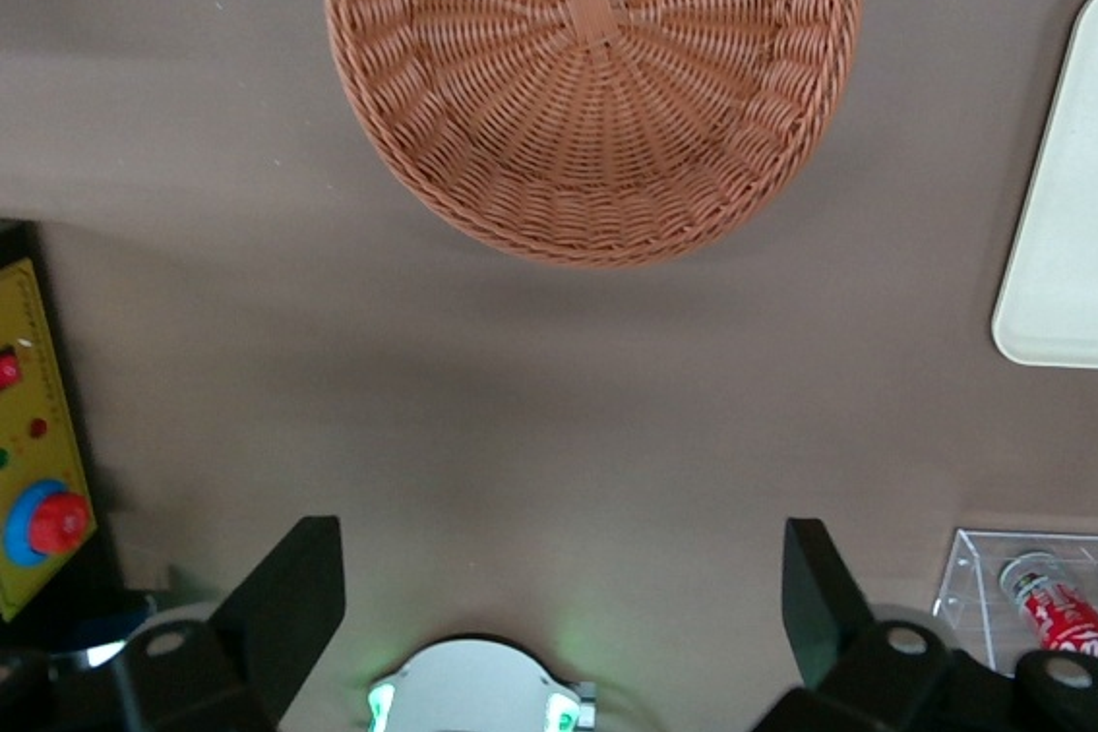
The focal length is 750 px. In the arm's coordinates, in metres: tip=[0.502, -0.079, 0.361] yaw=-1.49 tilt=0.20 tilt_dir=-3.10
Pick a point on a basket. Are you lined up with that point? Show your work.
Basket: at (591, 18)
Going straight down, the gripper lands at: (606, 178)
Error right in the image ≈ -0.007 m
Error up in the image ≈ 0.098 m
Image right, in the arm's axes = (cos(yaw), sin(yaw)) = (cos(-1.49), sin(-1.49)) = (0.081, -0.997)
Image up, in the arm's axes = (-sin(yaw), cos(yaw)) = (0.997, 0.081)
Move = error right · image right + error up · image up = -0.007 · (0.081, -0.997) + 0.098 · (0.997, 0.081) = (0.097, 0.015) m
Goal = tip + move = (0.502, -0.079) + (0.097, 0.015) = (0.599, -0.064) m
Distance to move = √(0.097² + 0.015²) = 0.098 m
Lined up (within 0.02 m)? 0.098 ≥ 0.02, so no
